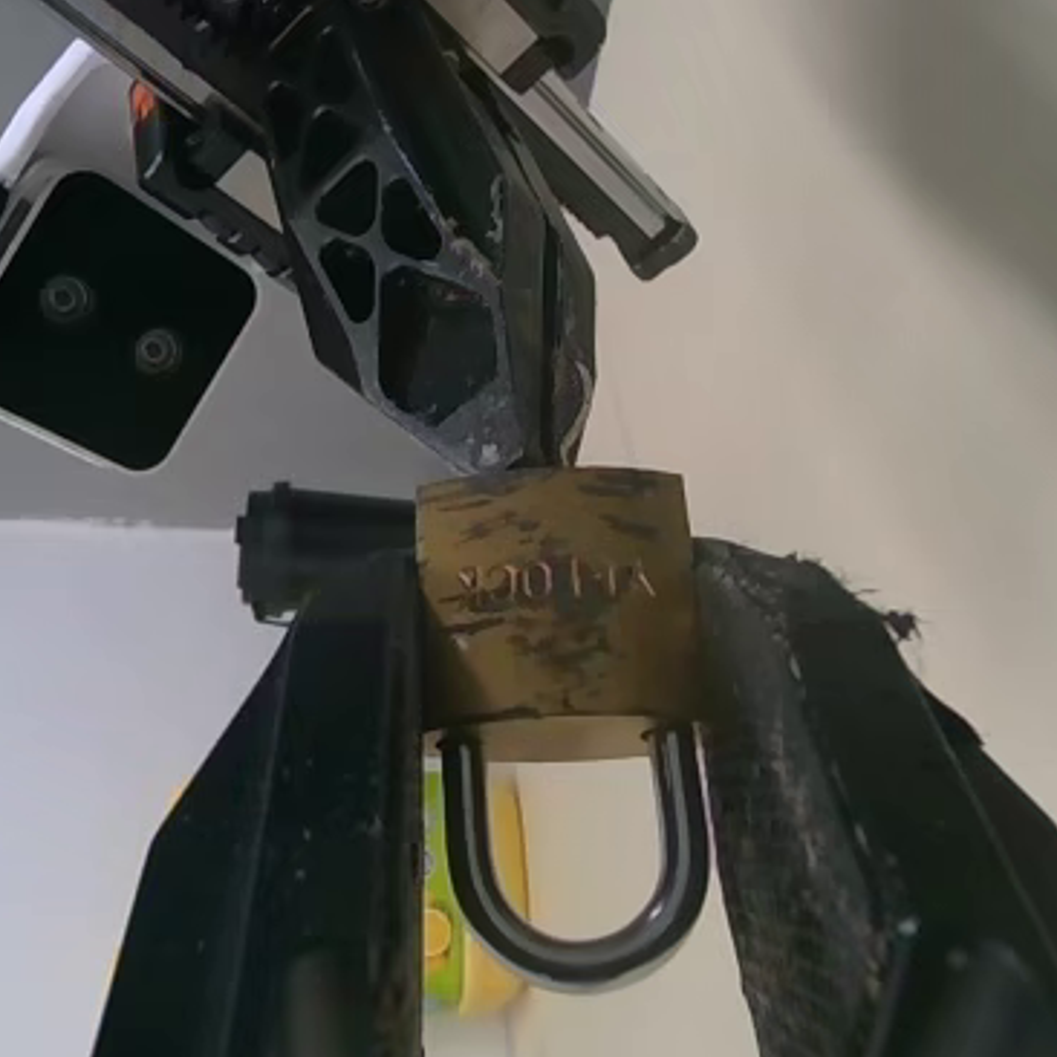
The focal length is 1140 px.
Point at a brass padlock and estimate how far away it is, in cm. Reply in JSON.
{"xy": [558, 587], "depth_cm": 9.2}
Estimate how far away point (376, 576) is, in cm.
9.2
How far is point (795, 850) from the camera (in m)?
0.07
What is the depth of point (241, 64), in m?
0.14
